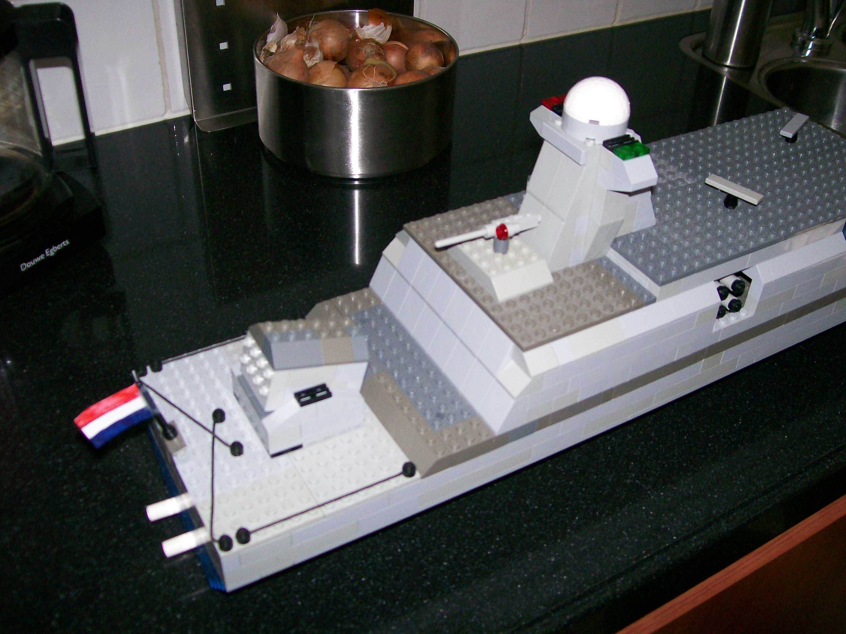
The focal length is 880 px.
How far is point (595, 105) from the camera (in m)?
0.40
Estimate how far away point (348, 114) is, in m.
0.65
